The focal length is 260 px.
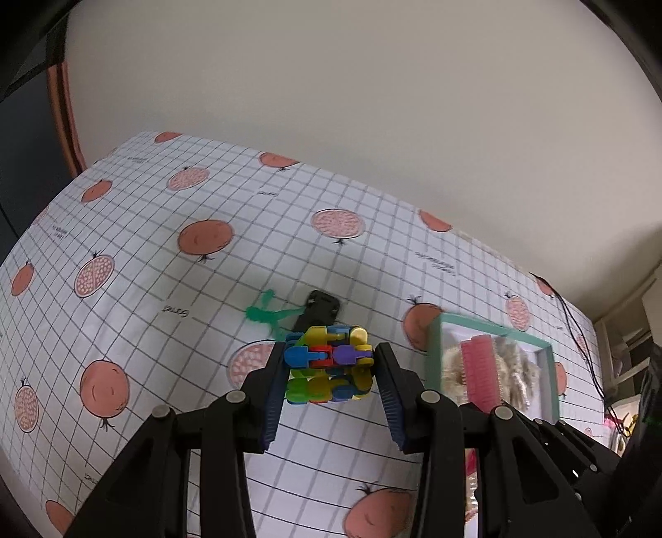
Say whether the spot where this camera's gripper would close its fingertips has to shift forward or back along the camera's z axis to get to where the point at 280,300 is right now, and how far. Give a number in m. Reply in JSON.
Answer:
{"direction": "forward", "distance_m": 0.136}

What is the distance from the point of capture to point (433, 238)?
0.38 m

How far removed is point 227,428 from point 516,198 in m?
0.50

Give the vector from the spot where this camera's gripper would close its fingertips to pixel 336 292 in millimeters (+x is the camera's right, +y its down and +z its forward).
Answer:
(10, -19, 155)

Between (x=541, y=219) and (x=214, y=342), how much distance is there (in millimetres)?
549

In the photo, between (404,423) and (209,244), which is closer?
(404,423)

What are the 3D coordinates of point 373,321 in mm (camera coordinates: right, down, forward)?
(51, 48, 277)

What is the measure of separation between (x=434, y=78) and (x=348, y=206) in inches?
9.99

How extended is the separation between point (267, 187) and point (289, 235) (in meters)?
0.10

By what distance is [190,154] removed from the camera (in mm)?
381

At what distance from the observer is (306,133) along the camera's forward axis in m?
0.38

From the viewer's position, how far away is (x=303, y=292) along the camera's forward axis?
0.912 feet

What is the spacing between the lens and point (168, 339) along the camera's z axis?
0.699 feet

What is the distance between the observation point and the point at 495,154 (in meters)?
0.31

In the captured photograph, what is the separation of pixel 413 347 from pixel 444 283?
0.12 metres

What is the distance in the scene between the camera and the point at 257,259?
28.9 cm

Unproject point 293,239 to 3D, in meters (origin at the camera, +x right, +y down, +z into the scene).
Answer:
(-0.043, -0.049, 0.316)

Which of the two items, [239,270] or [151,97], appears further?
[151,97]

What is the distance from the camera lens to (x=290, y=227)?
0.33 m

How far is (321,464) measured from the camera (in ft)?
0.60

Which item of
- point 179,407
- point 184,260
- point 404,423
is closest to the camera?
point 404,423

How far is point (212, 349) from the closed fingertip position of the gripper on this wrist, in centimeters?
14.6

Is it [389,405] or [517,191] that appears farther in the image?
[517,191]

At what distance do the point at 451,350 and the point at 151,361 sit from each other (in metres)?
0.31

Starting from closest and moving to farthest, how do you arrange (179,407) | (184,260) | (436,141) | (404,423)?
(404,423) < (179,407) < (184,260) < (436,141)

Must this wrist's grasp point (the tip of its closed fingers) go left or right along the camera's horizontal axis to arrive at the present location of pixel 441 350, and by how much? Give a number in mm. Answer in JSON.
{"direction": "right", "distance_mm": 114}

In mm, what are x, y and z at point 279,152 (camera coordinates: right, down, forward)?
(-89, -232, 422)
